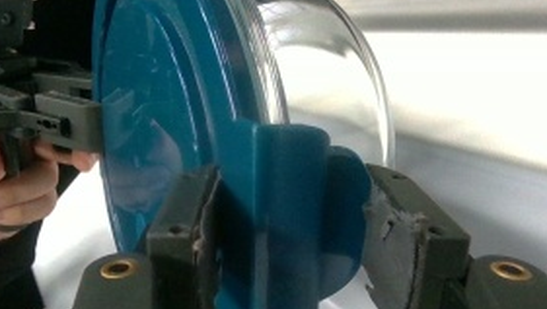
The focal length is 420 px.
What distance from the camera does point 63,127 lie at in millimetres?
197

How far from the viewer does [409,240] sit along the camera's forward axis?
0.076 meters

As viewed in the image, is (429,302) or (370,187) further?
(370,187)

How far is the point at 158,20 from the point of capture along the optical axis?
128mm

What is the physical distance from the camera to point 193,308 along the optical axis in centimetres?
7.0

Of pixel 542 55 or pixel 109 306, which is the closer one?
pixel 109 306

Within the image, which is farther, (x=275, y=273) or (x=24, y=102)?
(x=24, y=102)

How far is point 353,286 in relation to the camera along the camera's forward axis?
0.221m

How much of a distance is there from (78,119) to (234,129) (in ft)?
0.436

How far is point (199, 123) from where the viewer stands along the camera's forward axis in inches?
4.02

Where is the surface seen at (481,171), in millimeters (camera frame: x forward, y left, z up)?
(221, -105, -9)

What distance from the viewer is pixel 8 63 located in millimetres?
242

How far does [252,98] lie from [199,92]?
1.7 centimetres

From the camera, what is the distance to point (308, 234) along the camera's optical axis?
3.48 inches

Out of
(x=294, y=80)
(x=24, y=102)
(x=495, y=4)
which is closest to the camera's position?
(x=24, y=102)

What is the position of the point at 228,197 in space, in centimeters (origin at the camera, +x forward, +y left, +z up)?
(9.3, 1.0, -0.9)

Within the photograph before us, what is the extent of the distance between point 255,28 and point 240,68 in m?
0.011

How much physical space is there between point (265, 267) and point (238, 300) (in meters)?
0.011

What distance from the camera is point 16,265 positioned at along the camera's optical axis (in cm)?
33.2

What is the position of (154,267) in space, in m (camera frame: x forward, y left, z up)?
(0.067, 0.019, -0.019)

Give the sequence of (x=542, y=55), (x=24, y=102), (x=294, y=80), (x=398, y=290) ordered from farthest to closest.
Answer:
(x=294, y=80) > (x=542, y=55) > (x=24, y=102) > (x=398, y=290)

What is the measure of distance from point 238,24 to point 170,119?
4.9 centimetres

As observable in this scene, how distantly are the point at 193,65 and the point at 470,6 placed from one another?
0.240 m
